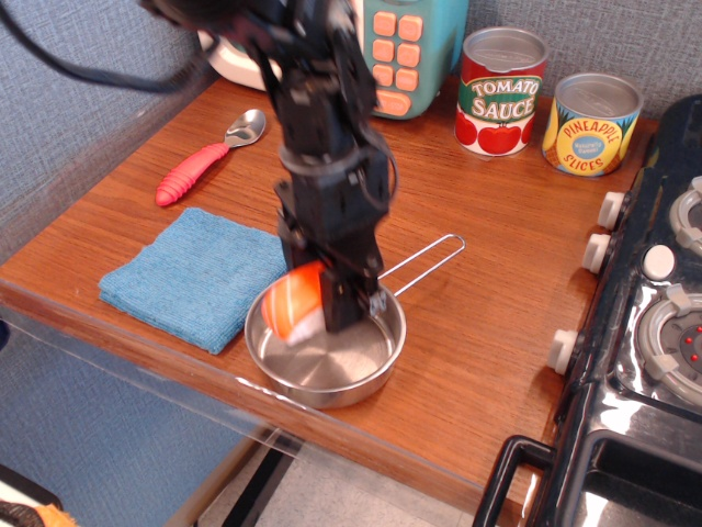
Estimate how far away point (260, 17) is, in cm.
24.8
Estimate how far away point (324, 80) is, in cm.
31.7
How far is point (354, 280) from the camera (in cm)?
35.0
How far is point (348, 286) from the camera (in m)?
0.354
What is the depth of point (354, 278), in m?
0.352
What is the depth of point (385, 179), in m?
0.355
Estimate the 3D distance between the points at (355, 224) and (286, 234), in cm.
4.6
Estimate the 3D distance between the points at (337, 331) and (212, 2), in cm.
20.4
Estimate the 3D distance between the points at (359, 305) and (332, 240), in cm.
5.1
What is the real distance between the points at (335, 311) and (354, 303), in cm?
1.9
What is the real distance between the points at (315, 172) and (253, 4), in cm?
10.8
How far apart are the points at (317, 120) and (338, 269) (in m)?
0.081
